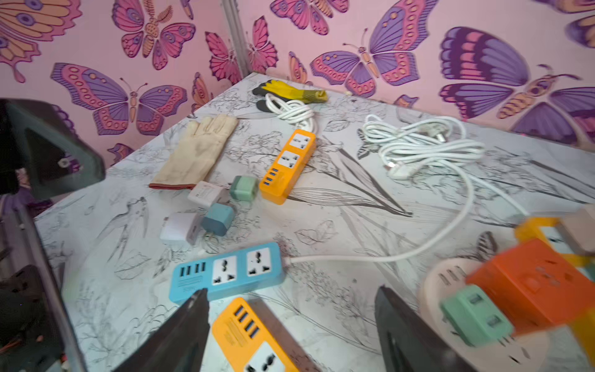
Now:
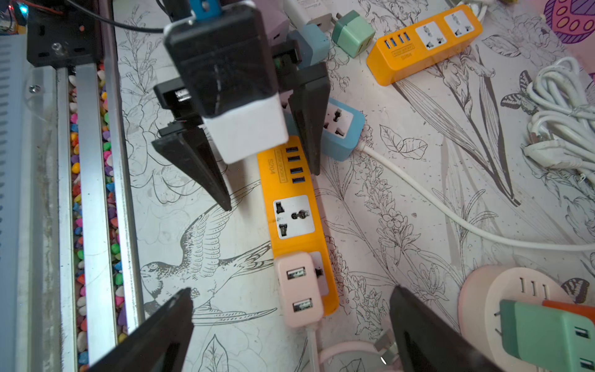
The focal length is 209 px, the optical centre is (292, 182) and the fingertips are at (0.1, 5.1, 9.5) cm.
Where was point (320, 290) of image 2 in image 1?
out of view
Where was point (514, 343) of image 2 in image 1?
[465, 337]
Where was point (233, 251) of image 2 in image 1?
out of view
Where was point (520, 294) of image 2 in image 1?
[447, 286]
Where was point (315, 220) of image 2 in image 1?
[281, 358]
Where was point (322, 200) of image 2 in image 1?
[285, 327]
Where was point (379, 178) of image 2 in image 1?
[315, 272]
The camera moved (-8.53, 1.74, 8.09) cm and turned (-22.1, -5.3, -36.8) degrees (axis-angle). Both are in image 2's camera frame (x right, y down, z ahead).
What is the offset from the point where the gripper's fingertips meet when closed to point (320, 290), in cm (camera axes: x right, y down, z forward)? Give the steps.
Match in image 1: out of view, so can't triangulate
Depth by eye ≈ 17.8 cm
Right of the camera ≈ 2.4 cm
Down from the camera ≈ 8.6 cm
Offset = (right, down, depth) − fingertips = (2.4, 8.6, 17.8) − (0.1, 5.1, 9.5) = (2.3, 3.5, 8.3) cm
Between the fingers? no
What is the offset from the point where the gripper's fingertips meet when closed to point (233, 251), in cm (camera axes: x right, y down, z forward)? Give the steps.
Match in image 1: out of view, so can't triangulate
Depth by eye ≈ 20.8 cm
Right of the camera ≈ -5.9 cm
Down from the camera ≈ 6.4 cm
Offset = (right, down, depth) − fingertips = (-5.9, 6.4, 20.8) − (0.1, 5.1, 9.5) = (-6.0, 1.3, 11.3) cm
Between the fingers? no
